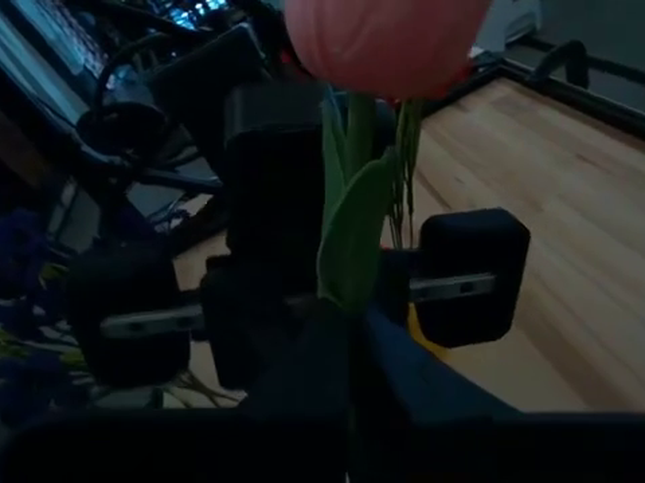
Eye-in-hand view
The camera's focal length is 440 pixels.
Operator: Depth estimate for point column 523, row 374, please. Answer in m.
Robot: 0.42 m
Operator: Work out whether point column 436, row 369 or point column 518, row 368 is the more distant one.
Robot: Point column 518, row 368
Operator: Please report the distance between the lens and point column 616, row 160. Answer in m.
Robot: 0.56 m
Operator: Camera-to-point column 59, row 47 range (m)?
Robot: 4.18 m
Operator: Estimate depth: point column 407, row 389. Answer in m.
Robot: 0.06 m
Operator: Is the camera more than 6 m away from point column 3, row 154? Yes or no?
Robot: No
